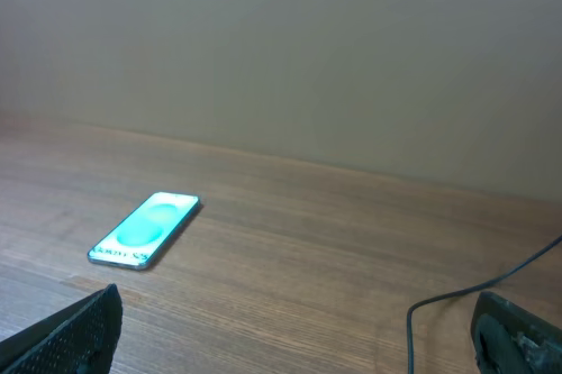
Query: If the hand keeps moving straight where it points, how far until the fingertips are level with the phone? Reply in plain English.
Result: Approx. 24.7 cm.
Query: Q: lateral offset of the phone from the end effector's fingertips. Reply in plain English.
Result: Roughly 18.1 cm to the left.
